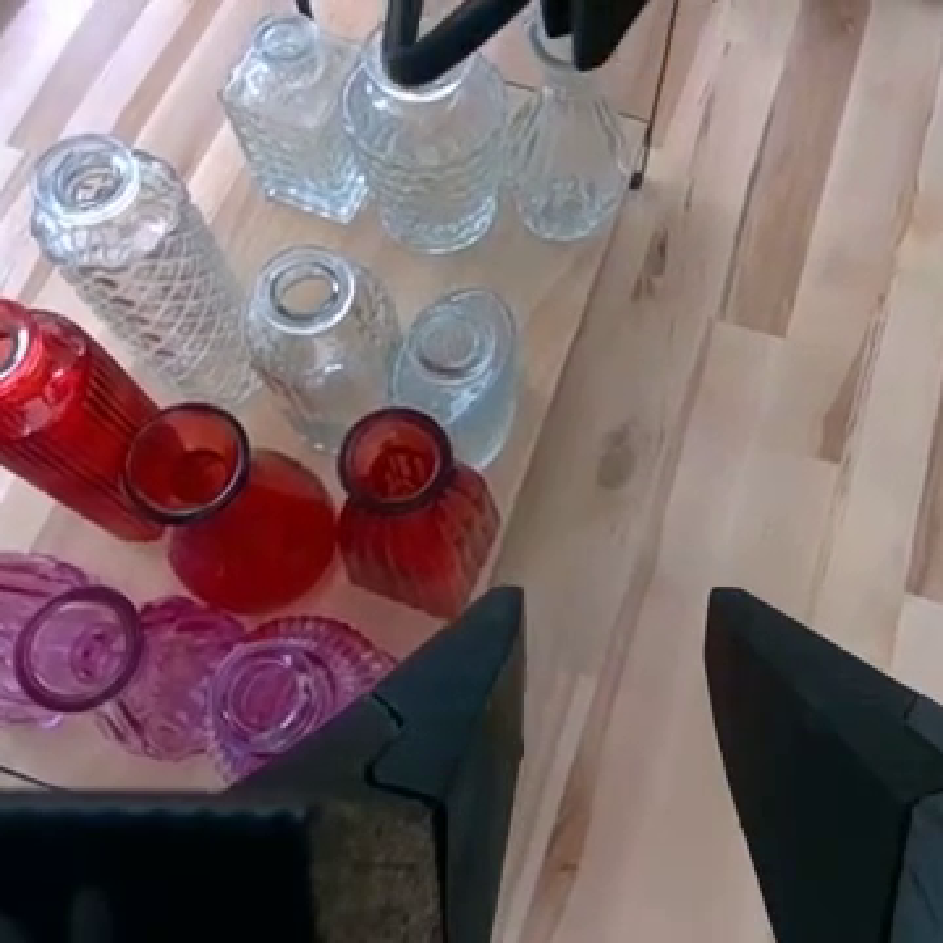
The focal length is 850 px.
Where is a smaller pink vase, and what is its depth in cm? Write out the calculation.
Location: (310, 666)
Opposite edges: (211, 735), (354, 629)
Span in pixels = sqrt((354 - 211)^2 + (735 - 629)^2) = 178 px
Physical span ≈ 5.4 cm
Distance from the camera = focal length * physical span / span in pixels = 850 * 5.4 / 178 = 25.8 cm
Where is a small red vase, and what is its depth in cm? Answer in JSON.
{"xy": [239, 499], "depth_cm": 28.6}
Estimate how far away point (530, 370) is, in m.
0.408
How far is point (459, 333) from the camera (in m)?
0.331
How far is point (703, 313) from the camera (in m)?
0.474
